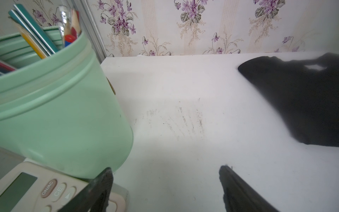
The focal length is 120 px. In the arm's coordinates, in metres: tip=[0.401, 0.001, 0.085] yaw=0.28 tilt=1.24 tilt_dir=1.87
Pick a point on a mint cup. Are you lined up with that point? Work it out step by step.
Mint cup: at (64, 110)
Going straight down, the gripper lands at: (170, 193)
Gap right in the picture ~ -0.081 m
Gap up in the picture ~ 0.033 m
Picture right, in the arm's axes = (cos(yaw), sin(yaw)) = (cos(0.28), sin(0.28)) = (0.961, 0.276)
Picture up, in the arm's axes = (-sin(yaw), cos(yaw)) = (-0.276, 0.961)
Move = gap right * picture right + gap up * picture up = -0.081 * (0.961, 0.276) + 0.033 * (-0.276, 0.961) = (-0.087, 0.009) m
New position = tip + move = (0.401, 0.001) + (-0.087, 0.009) = (0.314, 0.010) m
Distance to move = sqrt((-0.087)**2 + 0.009**2) = 0.087 m
Lined up (within 0.02 m)? 0.087 >= 0.02, so no
